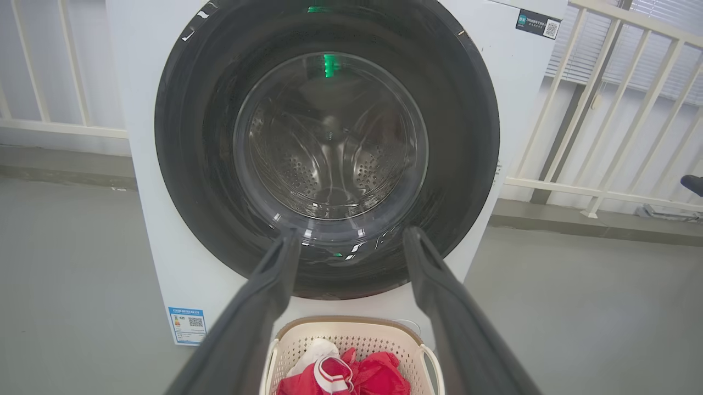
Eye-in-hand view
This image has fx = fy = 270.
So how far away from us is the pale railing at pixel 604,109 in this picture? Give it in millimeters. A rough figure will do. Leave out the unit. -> 1250
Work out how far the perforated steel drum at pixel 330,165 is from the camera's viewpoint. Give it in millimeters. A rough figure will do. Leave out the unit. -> 453
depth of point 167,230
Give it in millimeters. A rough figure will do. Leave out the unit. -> 444
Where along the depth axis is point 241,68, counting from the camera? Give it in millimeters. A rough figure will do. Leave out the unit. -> 337
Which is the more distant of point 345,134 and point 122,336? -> point 122,336
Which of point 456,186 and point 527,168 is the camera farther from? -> point 527,168
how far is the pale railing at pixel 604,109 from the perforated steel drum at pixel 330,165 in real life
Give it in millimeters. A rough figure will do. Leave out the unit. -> 1548
